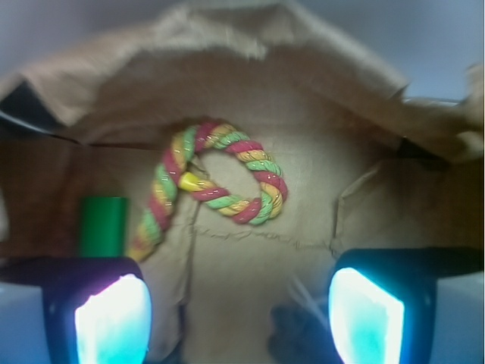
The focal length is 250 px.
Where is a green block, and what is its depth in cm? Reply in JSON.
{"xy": [103, 226], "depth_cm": 17.8}
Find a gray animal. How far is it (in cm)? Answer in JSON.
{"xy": [299, 334], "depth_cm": 16.9}
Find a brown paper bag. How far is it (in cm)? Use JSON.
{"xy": [250, 91], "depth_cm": 15.2}
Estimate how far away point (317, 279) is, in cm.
17.3
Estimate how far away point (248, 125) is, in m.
0.178
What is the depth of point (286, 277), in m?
0.175
